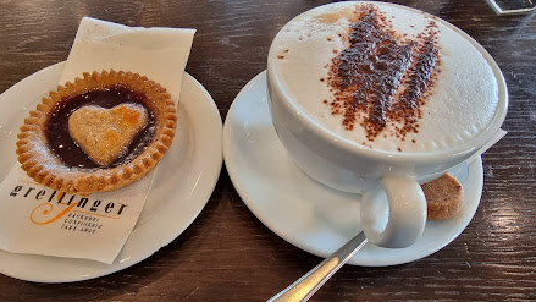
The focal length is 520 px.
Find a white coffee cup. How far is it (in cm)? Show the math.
Location: (368, 163)
Opposite edges: (275, 126), (443, 173)
Span in pixels = √((443 − 275)² + (173 − 126)²) = 174 px
True span ≈ 8.7 cm
Depth = focal length × true span ÷ span in pixels = 520 × 8.7 ÷ 174 = 26.0 cm
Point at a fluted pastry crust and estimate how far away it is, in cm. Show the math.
Location: (97, 176)
Opposite edges: (21, 163), (175, 106)
Span in pixels = √((175 − 21)² + (163 − 106)²) = 164 px
True span ≈ 10.3 cm
Depth = focal length × true span ÷ span in pixels = 520 × 10.3 ÷ 164 = 32.7 cm
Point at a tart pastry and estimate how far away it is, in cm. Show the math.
Location: (98, 132)
Opposite edges: (18, 159), (175, 105)
Span in pixels = √((175 − 18)² + (159 − 105)²) = 166 px
True span ≈ 10.8 cm
Depth = focal length × true span ÷ span in pixels = 520 × 10.8 ÷ 166 = 33.8 cm
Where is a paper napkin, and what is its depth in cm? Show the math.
Location: (92, 213)
Opposite edges: (31, 252), (155, 29)
Span in pixels = √((155 − 31)² + (252 − 29)²) = 255 px
True span ≈ 15.1 cm
Depth = focal length × true span ÷ span in pixels = 520 × 15.1 ÷ 255 = 30.8 cm
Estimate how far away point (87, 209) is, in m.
0.31
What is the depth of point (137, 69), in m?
0.38
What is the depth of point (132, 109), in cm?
35.1
